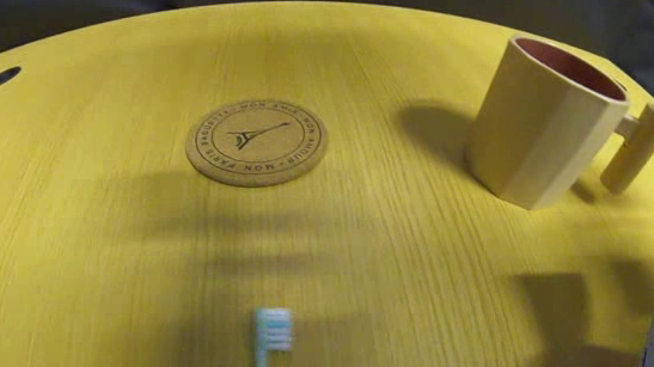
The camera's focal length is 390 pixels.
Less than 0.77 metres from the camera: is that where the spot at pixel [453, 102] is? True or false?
true
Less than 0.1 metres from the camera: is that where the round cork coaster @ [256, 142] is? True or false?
false
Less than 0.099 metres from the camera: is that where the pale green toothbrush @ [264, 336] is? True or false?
false
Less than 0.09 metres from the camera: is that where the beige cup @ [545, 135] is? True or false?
false
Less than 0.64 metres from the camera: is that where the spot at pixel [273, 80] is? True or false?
true
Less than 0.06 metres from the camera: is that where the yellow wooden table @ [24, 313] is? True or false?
false
